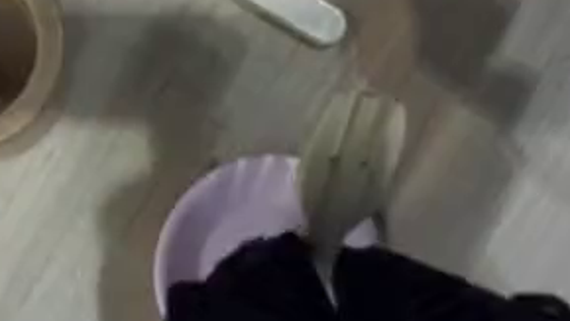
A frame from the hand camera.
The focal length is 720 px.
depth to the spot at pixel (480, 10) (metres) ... 0.28
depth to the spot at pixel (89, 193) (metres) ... 0.24
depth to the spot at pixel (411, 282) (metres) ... 0.18
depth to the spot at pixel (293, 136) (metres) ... 0.26
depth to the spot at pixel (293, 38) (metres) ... 0.26
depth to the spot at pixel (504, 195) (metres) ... 0.28
